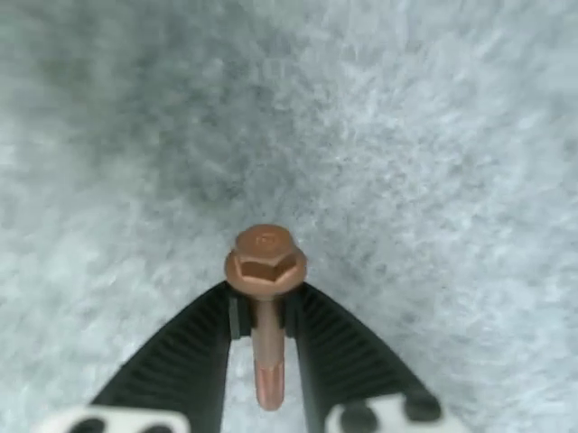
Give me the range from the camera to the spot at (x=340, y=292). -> The estimated depth of the spot at (x=340, y=292) from the camera is 16cm.
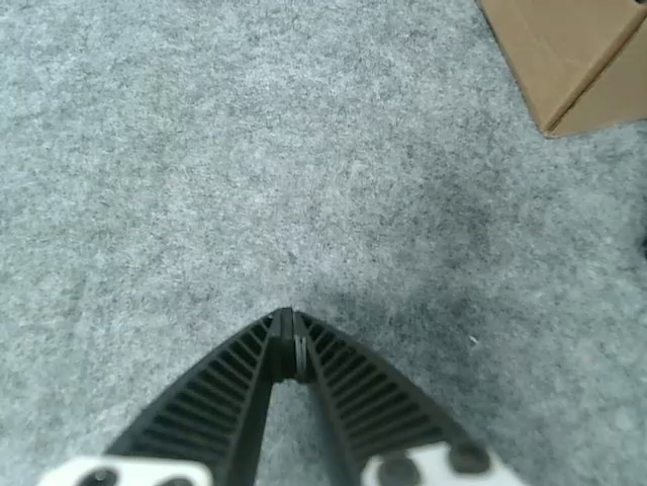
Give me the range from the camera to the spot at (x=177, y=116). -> The estimated depth of the spot at (x=177, y=116) from the camera is 18cm.
